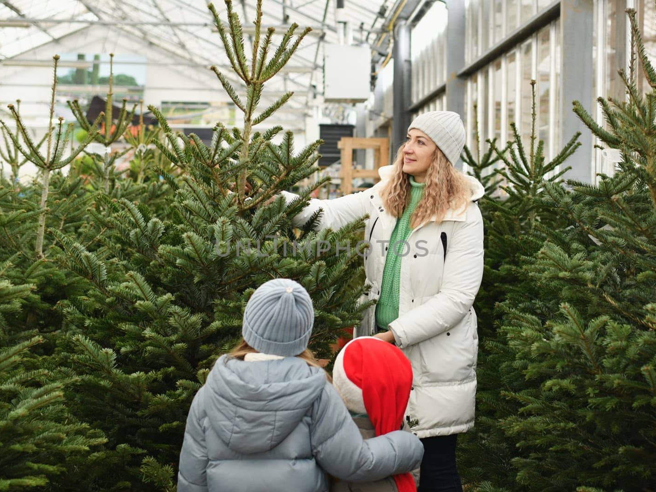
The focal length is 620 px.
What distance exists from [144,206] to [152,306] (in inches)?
22.3

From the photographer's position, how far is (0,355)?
1722 millimetres

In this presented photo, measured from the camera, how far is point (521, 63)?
8251mm

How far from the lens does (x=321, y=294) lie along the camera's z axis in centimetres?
235

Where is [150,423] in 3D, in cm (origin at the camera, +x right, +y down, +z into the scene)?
(-63, 63, 218)

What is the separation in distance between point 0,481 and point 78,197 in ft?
11.4

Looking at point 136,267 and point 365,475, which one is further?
point 136,267

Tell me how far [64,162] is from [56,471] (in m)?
2.10

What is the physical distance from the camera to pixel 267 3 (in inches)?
708

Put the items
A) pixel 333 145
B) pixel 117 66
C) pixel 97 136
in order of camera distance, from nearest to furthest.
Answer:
1. pixel 97 136
2. pixel 333 145
3. pixel 117 66

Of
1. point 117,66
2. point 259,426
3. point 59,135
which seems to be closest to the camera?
point 259,426

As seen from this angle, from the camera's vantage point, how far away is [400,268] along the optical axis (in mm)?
2283

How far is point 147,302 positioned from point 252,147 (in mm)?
743

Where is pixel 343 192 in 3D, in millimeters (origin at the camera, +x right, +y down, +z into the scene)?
(280, -955, 11114)

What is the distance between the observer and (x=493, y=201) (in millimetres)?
4025

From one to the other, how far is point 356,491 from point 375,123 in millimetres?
16976

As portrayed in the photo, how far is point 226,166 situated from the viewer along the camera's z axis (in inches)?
92.3

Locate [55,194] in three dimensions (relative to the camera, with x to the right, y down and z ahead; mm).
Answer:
(-1782, -336, 4029)

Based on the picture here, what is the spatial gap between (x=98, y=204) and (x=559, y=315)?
104 inches

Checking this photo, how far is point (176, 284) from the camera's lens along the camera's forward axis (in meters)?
2.31

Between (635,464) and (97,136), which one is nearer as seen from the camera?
(635,464)

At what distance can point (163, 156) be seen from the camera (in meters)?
7.41

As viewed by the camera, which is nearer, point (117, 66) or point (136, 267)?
point (136, 267)
